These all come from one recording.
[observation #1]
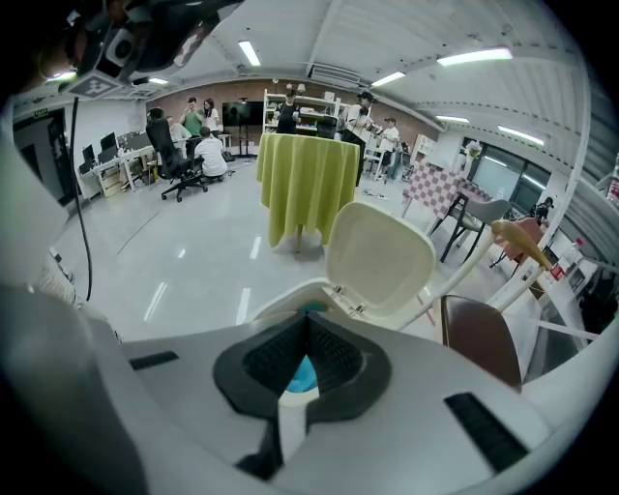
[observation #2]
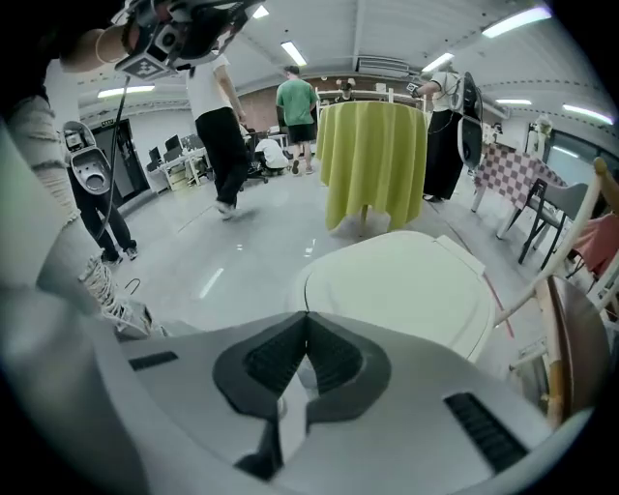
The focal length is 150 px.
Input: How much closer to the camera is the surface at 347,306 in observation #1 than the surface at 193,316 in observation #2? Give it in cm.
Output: 23.9
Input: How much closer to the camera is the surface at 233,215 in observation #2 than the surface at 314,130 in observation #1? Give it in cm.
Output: 238.6
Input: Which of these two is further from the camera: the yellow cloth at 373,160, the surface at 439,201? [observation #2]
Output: surface at 439,201
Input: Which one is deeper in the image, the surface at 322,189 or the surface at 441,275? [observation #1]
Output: surface at 441,275
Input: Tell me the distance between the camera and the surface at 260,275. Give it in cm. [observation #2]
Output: 75.1
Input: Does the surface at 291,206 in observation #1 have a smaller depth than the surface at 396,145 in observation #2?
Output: No.
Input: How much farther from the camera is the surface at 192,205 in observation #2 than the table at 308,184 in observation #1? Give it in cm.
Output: 106.1
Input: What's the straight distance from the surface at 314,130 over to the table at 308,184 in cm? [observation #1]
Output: 430.6
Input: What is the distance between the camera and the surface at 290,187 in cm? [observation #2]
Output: 180.1
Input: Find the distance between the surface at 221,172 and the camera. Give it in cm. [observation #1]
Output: 208.0
